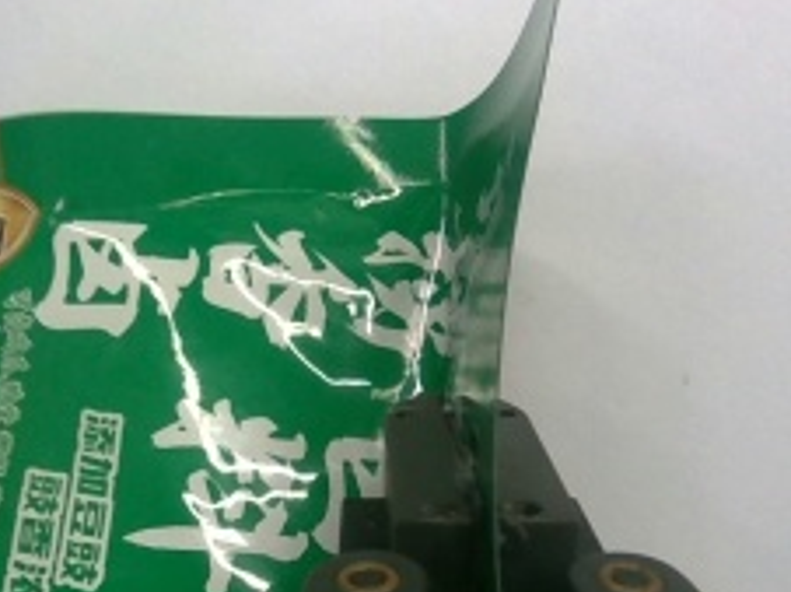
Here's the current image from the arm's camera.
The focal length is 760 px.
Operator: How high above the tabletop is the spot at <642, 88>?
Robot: ~0.0 in
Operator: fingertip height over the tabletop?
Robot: ~1.0 in
